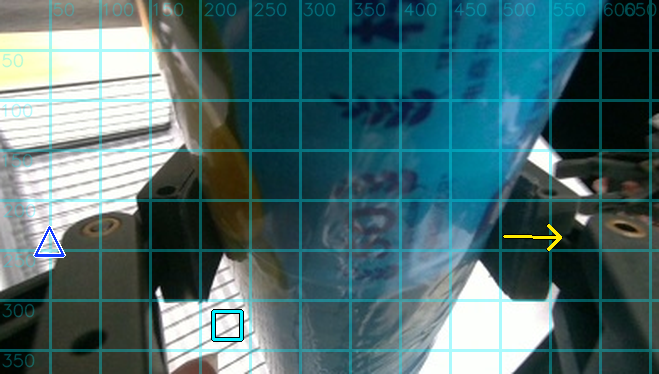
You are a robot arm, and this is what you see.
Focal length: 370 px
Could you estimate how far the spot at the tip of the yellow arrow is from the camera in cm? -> 8.1
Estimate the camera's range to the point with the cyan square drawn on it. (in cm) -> 31.8
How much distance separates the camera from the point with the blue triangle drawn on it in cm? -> 29.6
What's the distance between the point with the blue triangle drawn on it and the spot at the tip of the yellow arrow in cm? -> 35.7
